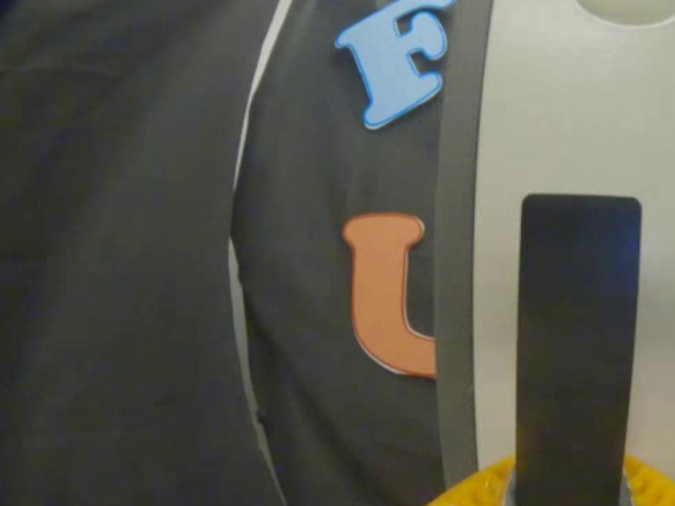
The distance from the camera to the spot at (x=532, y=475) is 10.1 cm.
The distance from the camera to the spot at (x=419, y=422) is 74.1 cm.
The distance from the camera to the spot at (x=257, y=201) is 97.6 cm.
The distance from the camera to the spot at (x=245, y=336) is 99.2 cm.
